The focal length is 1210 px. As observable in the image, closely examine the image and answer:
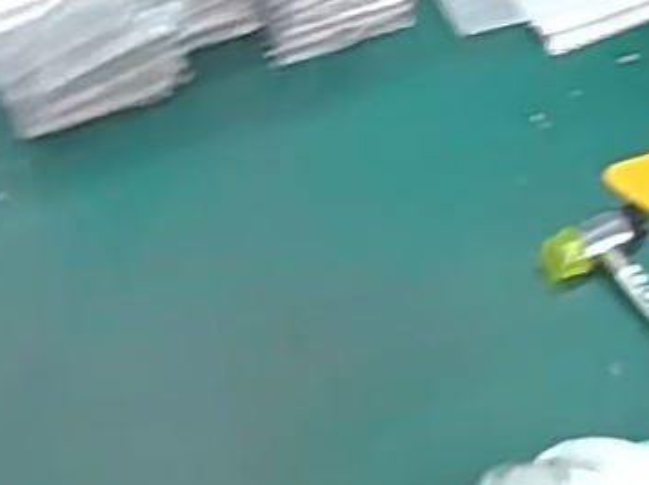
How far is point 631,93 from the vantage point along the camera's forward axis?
0.738 metres

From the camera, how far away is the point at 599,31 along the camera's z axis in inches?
29.92

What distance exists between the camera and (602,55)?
29.71 inches

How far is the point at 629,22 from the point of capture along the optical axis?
760 mm

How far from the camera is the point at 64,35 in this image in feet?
2.053

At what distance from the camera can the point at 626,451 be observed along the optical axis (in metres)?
0.492
